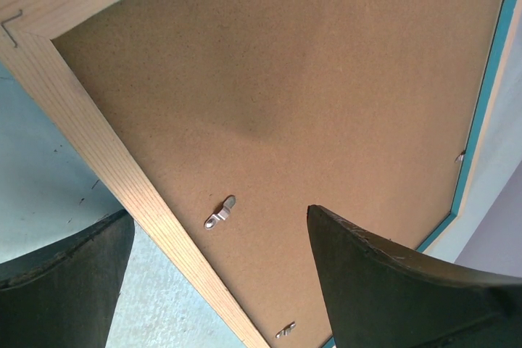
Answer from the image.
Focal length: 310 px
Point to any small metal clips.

(222, 213)

